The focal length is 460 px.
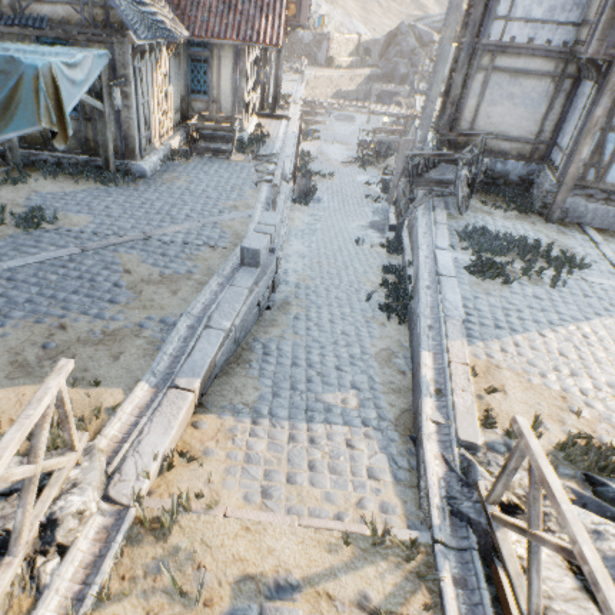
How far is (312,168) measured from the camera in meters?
28.7

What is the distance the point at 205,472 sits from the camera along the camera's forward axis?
16.2 feet

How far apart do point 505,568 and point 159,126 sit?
14893 millimetres

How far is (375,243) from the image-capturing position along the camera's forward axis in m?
16.9

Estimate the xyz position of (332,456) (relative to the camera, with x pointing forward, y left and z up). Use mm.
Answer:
(5521, -287, -1827)

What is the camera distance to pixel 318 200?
925 inches

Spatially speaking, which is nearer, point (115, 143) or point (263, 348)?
point (263, 348)

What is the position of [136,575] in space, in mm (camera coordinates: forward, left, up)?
(3732, 1490, -2335)

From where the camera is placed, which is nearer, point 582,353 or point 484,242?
point 582,353

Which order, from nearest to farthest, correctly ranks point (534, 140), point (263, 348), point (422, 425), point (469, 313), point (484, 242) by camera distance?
point (422, 425)
point (263, 348)
point (469, 313)
point (484, 242)
point (534, 140)

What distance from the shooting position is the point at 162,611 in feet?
11.6

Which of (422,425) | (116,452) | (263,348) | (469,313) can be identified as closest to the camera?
(116,452)

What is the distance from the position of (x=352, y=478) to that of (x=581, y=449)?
2.78 m

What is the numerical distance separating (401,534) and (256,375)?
3312mm

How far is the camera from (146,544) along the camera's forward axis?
3.98 meters

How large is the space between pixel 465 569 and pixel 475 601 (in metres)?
0.28

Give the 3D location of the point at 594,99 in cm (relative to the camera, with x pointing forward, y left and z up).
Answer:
(1254, -712, 518)

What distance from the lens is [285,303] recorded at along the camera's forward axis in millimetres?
10141

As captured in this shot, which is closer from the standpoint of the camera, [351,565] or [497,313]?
[351,565]

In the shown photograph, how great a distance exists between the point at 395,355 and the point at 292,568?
4.95 m

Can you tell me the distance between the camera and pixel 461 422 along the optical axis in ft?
19.4

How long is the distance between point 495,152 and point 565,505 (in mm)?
14166

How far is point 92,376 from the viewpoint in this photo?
5903 mm
